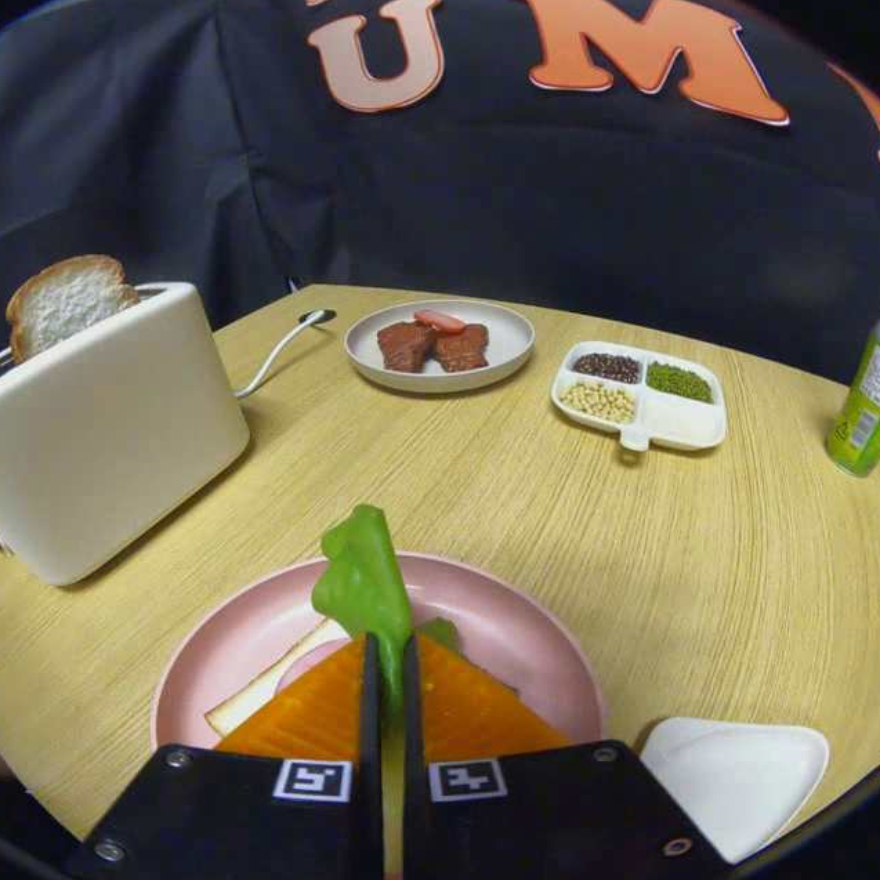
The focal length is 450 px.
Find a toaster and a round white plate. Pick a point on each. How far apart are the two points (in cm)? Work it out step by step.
Toaster: at (83, 435), depth ≈ 22.3 cm
Round white plate: at (513, 332), depth ≈ 46.6 cm
Difference in the image plane ≈ 34.4 cm
Depth difference = 46.6 - 22.3 = 24.3 cm
Distance = sqrt(difference in the image plane^2 + depth difference^2) = sqrt(34.4^2 + 24.3^2) = 42.1 cm
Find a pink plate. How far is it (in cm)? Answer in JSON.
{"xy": [520, 645], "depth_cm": 18.9}
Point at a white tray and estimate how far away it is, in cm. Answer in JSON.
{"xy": [678, 422], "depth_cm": 31.1}
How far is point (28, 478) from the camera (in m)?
0.199
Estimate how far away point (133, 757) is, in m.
0.156
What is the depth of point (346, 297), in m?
0.670
